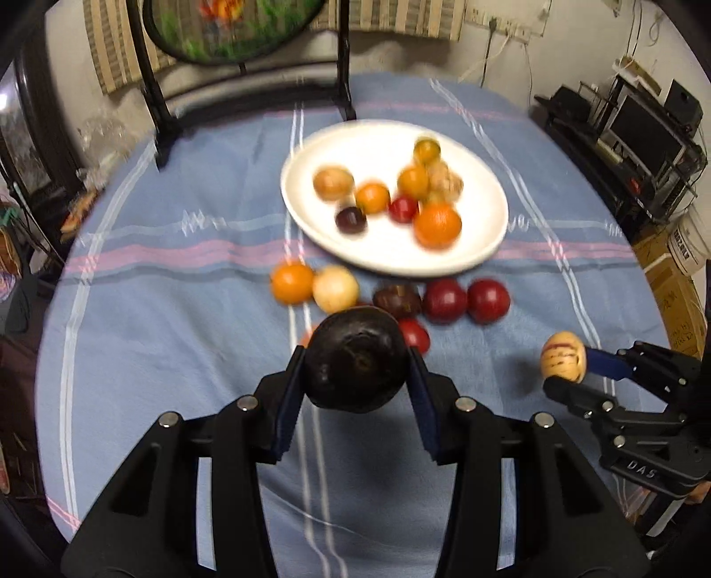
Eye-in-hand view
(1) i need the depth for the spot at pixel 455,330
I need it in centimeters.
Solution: ~22.7 centimeters.
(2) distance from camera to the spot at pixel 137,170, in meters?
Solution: ~0.340 meters.
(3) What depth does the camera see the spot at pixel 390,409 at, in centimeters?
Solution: ~19.2 centimeters.
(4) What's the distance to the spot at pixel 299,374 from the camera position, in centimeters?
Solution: ~10.1 centimeters.
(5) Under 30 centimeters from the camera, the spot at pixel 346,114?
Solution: Nope.
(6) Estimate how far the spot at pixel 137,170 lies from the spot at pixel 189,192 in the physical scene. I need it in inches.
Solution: ~7.2 inches.
